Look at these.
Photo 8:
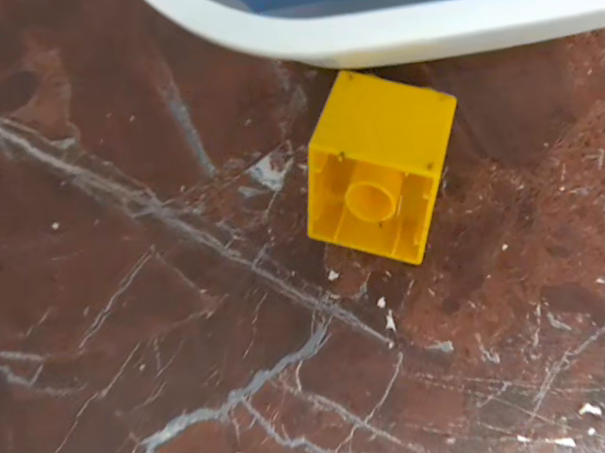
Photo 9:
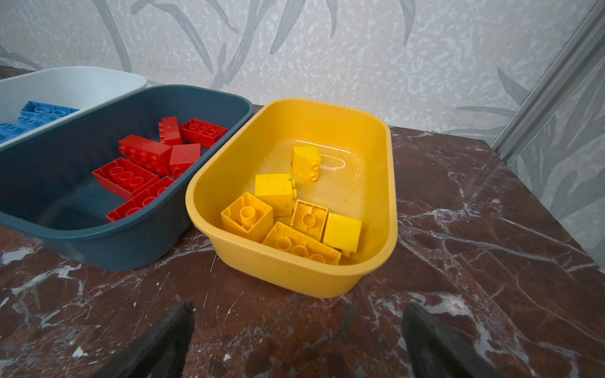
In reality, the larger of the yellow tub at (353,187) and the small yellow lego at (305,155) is the yellow tub.
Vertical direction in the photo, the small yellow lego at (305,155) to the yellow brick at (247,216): down.
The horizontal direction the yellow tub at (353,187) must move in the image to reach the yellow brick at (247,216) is left.
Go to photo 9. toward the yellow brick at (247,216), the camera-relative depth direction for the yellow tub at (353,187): closer
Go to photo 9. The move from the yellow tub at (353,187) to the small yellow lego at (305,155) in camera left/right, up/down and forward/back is 6.4 cm to the left, 3.8 cm up and 1.6 cm back.
